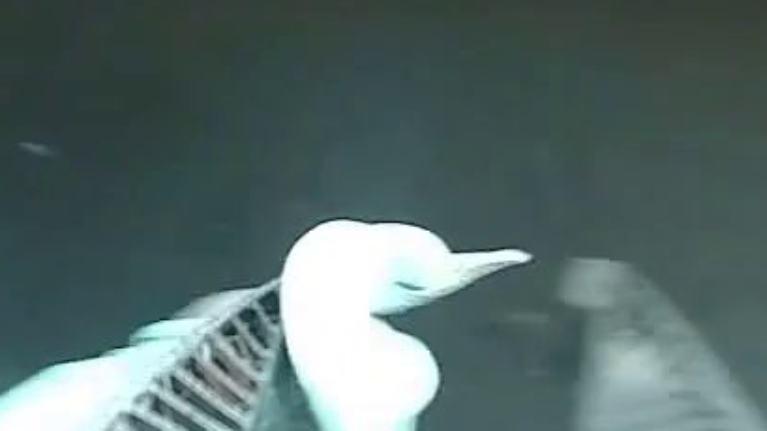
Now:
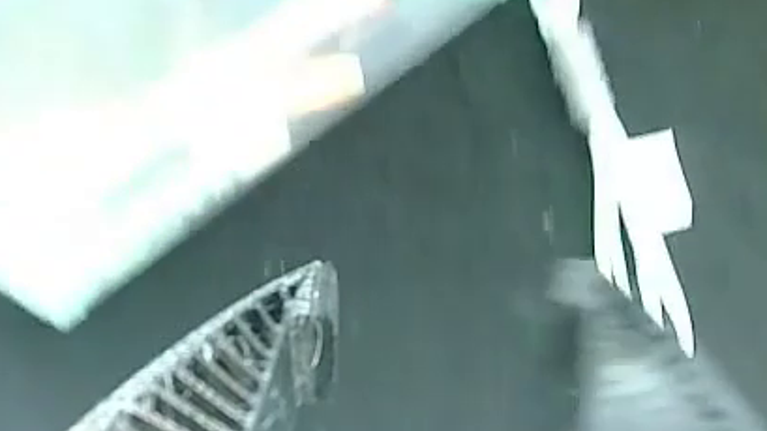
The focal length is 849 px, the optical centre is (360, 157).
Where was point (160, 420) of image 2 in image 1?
on the gripper
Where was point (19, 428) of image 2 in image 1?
out of view
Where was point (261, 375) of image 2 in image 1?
on the gripper
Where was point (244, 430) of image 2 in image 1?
on the gripper
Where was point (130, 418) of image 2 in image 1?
on the gripper
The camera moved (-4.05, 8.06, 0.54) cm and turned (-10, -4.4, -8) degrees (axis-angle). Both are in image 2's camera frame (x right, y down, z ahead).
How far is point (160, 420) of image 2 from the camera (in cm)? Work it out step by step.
Same point in image 1: it moves with the camera, so can't triangulate
Depth: about 9.7 cm
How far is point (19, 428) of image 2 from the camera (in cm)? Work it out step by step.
Same point in image 1: out of view, so can't triangulate
Depth: about 34.3 cm
